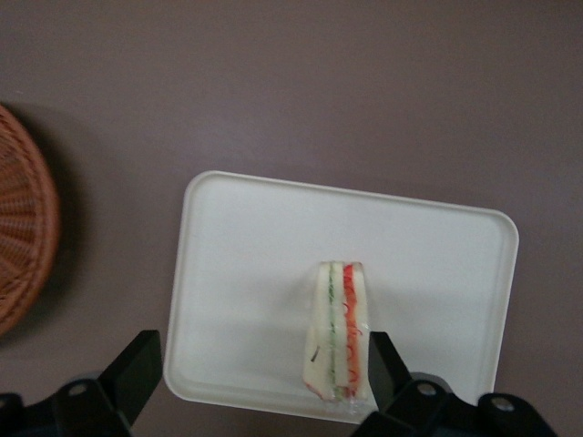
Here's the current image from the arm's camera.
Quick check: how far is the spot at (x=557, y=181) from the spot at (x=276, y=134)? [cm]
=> 32.4
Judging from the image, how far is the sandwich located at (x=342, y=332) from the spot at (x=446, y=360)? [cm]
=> 14.2
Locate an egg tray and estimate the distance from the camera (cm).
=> Egg tray not visible
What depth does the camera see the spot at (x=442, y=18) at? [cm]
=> 39.5
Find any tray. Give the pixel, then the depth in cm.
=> (x=237, y=237), 40.4 centimetres
